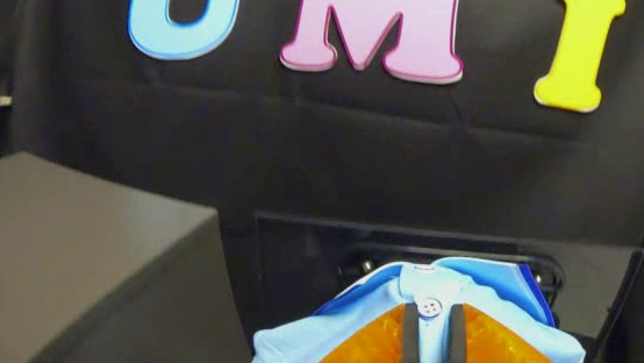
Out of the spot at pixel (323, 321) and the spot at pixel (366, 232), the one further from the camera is the spot at pixel (366, 232).
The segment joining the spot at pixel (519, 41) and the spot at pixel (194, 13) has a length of 0.68 m.
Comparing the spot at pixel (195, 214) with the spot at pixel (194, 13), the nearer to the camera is the spot at pixel (195, 214).
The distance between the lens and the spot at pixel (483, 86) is 0.66 m.
